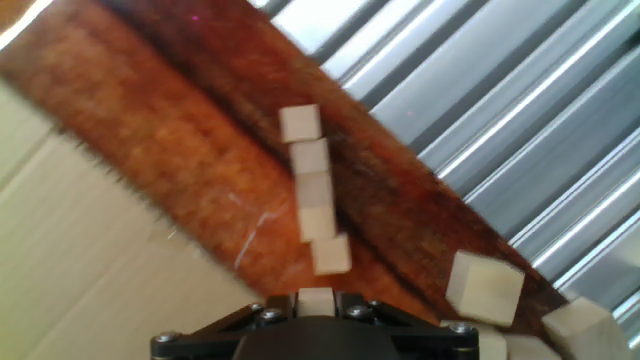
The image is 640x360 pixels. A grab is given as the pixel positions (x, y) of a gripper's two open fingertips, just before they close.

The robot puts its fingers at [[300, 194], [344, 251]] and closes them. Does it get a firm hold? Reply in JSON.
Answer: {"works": false, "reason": "too_narrow"}

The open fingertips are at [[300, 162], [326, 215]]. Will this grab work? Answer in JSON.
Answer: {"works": false, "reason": "too_narrow"}

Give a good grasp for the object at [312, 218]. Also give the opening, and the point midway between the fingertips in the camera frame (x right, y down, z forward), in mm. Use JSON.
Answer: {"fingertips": [[278, 195], [349, 180]], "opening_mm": 44, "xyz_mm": [-5, 8, 272]}

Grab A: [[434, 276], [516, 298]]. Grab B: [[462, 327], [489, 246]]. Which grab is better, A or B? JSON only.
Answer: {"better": "A", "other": "blocked"}

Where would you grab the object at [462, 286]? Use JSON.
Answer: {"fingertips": [[430, 287], [520, 266]]}

